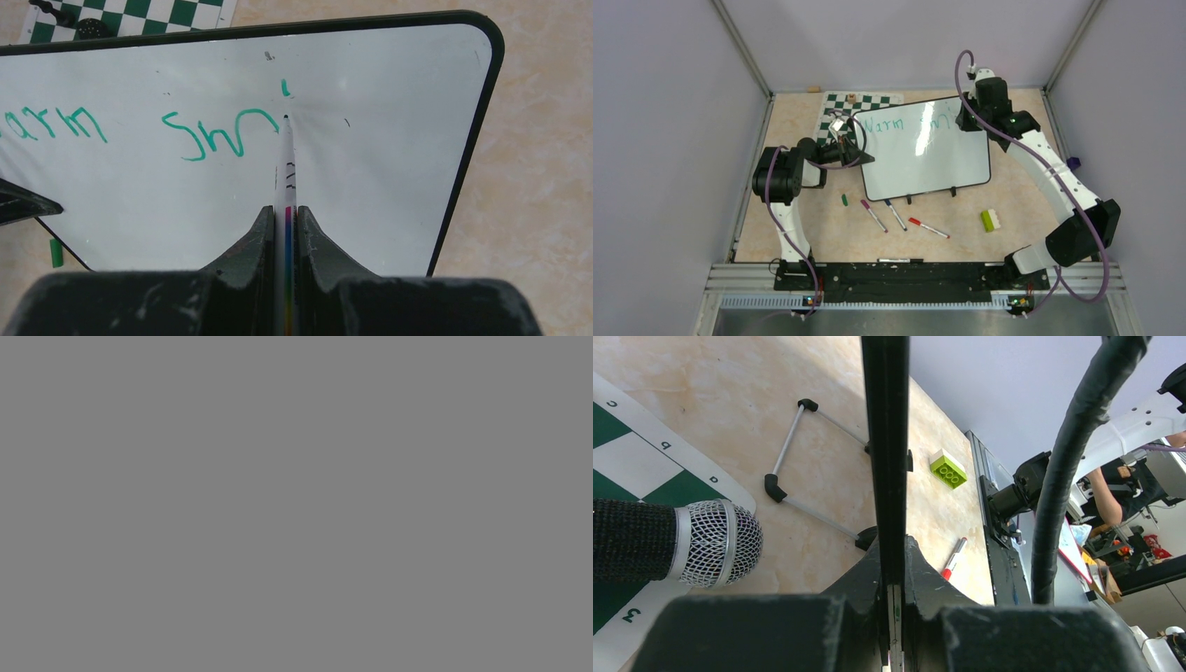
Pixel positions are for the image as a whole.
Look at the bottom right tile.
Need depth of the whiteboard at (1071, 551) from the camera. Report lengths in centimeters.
About 97.3 centimeters

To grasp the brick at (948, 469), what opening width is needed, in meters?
About 0.046 meters

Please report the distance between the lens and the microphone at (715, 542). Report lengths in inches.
About 6.0 inches

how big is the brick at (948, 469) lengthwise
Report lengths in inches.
About 3.0 inches

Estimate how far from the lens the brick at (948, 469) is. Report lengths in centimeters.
About 53.1 centimeters

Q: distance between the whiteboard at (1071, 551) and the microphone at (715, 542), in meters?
About 1.063 meters

